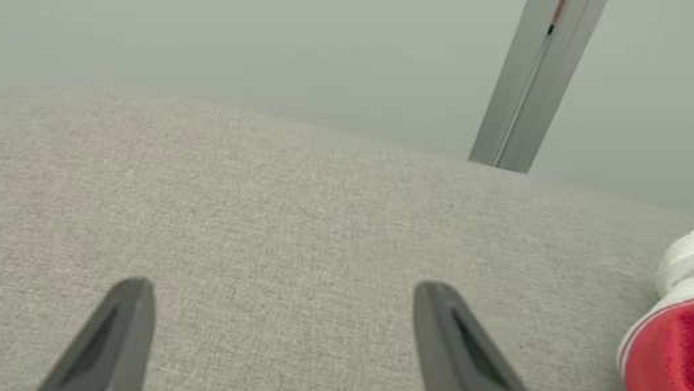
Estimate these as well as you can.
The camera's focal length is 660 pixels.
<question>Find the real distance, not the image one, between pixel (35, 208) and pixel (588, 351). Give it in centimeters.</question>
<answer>26.0 cm</answer>
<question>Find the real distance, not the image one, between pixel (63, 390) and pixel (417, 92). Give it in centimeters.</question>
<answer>71.0 cm</answer>
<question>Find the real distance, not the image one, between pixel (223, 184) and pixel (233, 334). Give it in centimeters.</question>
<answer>11.9 cm</answer>
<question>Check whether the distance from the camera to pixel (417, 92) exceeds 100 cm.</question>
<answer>no</answer>
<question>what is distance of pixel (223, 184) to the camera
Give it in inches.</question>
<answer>13.7 in</answer>
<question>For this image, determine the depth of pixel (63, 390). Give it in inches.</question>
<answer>3.0 in</answer>
